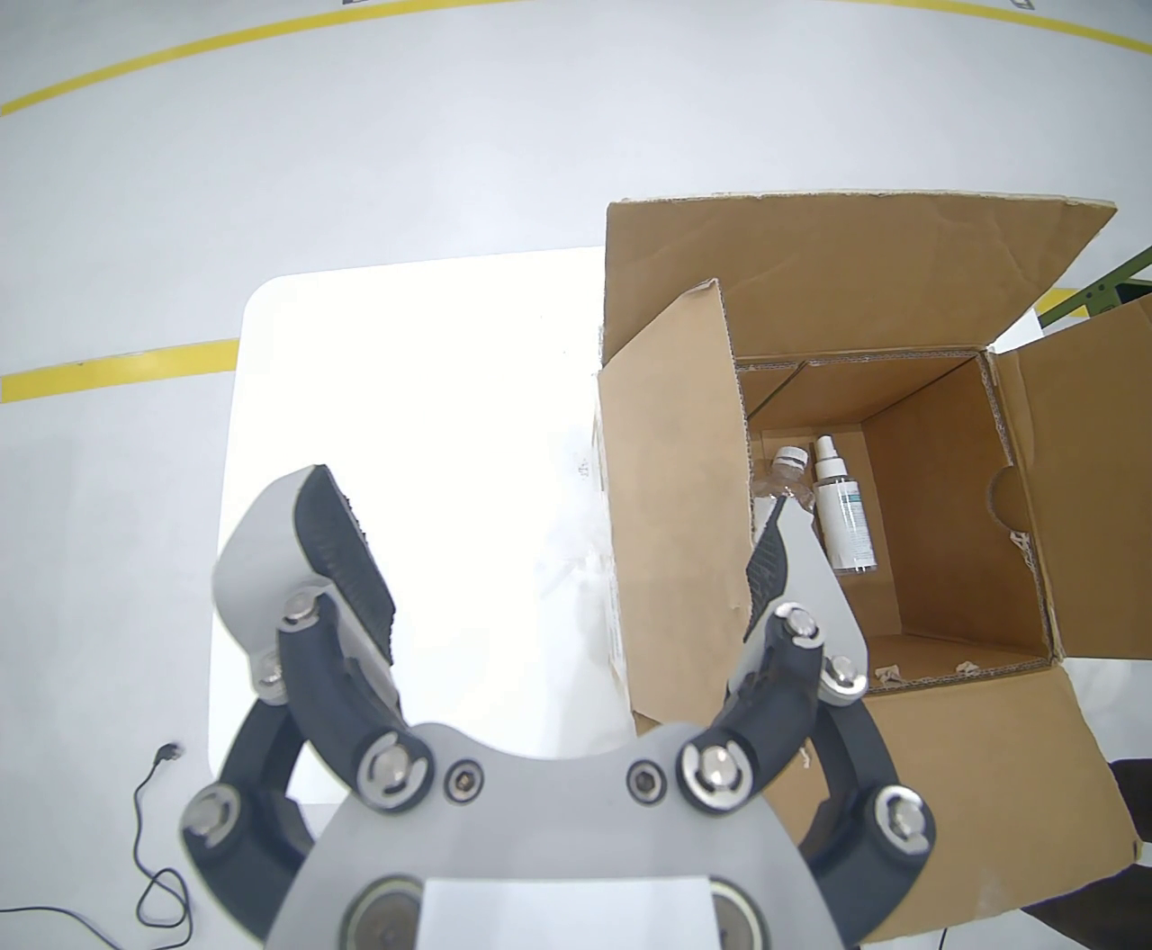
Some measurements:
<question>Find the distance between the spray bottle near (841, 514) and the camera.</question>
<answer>Roughly 41.4 centimeters from the viewpoint.</answer>
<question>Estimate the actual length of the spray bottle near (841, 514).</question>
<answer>It's 13.6 centimeters long.</answer>
